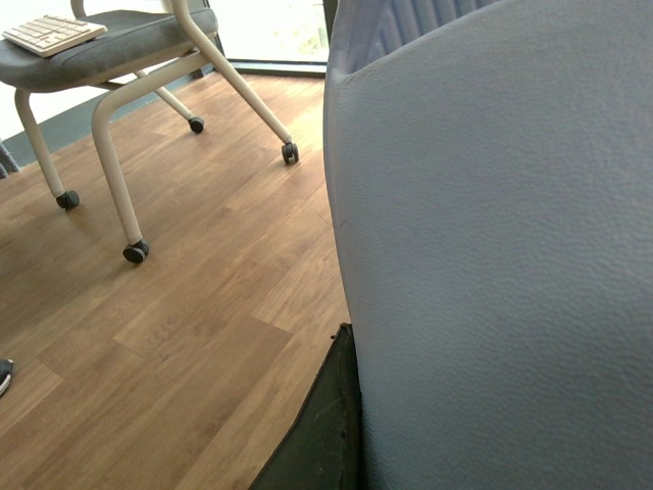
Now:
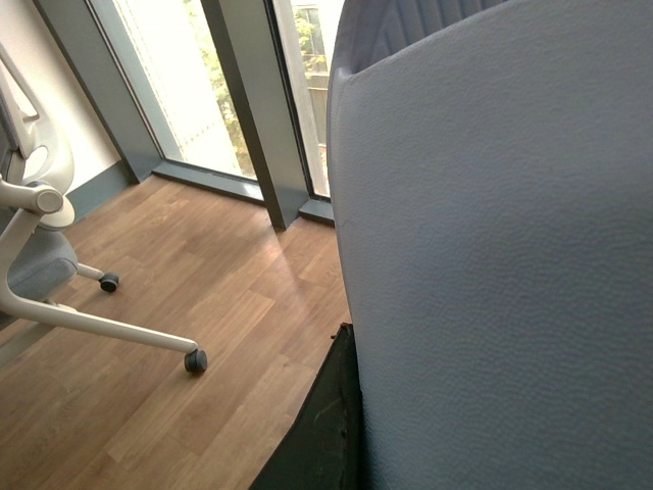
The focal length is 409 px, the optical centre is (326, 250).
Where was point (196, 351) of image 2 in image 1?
hidden
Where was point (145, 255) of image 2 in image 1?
hidden
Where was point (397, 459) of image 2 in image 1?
on the gripper
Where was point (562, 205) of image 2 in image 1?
out of view
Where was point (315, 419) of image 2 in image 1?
on the gripper
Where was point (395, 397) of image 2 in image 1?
on the gripper
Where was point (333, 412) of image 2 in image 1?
on the gripper
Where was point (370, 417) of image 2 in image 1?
on the gripper
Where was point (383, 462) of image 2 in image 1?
on the gripper
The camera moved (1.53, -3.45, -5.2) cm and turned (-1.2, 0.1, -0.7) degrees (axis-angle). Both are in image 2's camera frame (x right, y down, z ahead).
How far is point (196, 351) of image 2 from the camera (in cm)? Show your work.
In image 1: hidden, so can't triangulate
Estimated depth ≈ 94.4 cm
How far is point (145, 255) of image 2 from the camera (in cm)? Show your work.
In image 1: hidden, so can't triangulate
Estimated depth ≈ 132.3 cm
